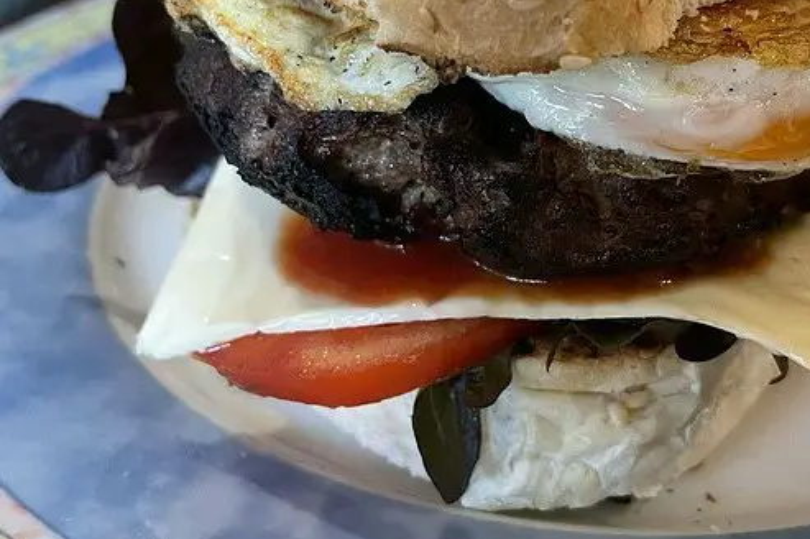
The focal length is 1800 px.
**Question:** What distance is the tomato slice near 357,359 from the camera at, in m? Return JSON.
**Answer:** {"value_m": 0.28}

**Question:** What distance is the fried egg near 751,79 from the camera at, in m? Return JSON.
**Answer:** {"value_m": 0.26}

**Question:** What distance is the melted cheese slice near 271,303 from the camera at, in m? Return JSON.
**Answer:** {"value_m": 0.29}

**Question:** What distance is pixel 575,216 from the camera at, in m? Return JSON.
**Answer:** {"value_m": 0.27}

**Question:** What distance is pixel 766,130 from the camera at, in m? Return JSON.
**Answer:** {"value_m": 0.27}

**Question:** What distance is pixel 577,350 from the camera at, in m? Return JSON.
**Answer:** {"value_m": 0.28}

